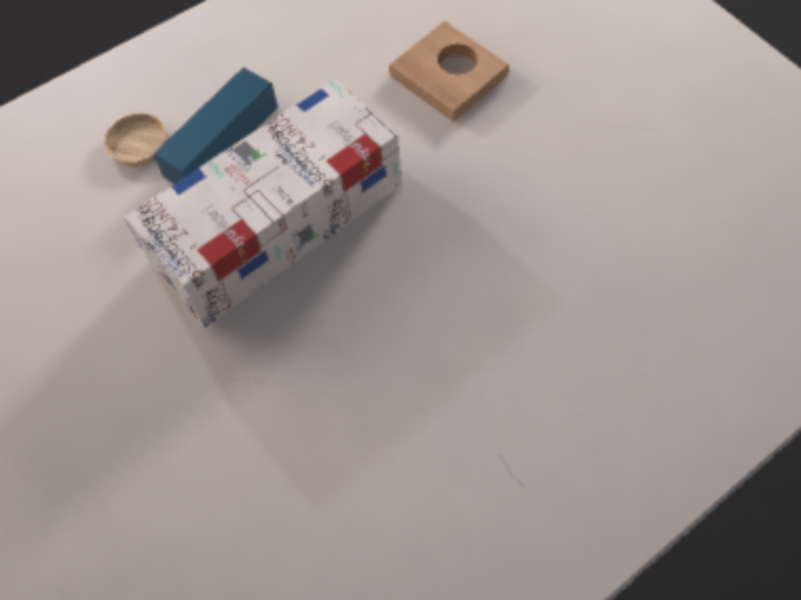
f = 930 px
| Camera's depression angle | 62° |
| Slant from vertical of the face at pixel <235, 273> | 0° |
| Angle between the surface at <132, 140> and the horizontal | 0° |
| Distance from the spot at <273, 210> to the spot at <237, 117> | 12.3 centimeters |
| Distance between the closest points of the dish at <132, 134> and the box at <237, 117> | 1.5 centimeters |
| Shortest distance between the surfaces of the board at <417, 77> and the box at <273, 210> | 6.8 centimeters |
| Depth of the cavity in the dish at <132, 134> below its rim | 0.8 centimeters |
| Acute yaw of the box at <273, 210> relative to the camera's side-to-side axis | 40° |
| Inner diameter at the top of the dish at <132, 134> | 4.8 centimeters |
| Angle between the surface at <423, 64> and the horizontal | 0° |
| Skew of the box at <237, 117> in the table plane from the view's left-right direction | 54° |
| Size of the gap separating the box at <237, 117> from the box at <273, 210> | 3.0 centimeters |
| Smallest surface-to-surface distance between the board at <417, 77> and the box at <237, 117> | 9.9 centimeters |
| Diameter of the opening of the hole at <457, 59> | 3.5 centimeters |
